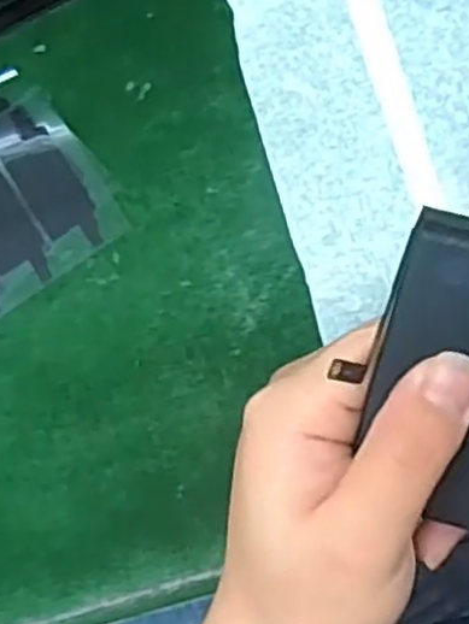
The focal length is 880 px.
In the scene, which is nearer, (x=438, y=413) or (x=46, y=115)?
(x=438, y=413)

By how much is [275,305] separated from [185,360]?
1.37 inches

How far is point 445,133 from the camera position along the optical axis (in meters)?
0.284

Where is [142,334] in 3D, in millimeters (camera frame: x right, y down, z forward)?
(-30, 7, 290)

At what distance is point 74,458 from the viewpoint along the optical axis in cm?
28.8

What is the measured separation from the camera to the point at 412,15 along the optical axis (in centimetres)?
29.1

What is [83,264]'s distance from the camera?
0.296 metres

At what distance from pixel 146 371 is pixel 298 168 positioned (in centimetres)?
8.4

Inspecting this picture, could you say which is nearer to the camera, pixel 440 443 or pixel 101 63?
pixel 440 443

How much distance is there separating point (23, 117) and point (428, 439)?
7.36 inches

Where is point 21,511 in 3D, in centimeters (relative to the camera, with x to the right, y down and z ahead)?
(-7.0, 6.5, 28.9)

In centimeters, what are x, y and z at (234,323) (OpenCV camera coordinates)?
(0.0, 0.4, 28.6)

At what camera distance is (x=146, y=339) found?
28.9 centimetres

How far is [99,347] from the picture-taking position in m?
0.292

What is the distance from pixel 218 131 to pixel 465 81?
83 mm

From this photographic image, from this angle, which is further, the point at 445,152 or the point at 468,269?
the point at 445,152

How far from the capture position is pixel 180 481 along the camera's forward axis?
0.924ft

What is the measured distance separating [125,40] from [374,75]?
0.087 meters

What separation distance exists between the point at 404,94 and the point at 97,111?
10.4cm

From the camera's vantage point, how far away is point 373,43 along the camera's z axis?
0.954 ft

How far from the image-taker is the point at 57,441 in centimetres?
29.0
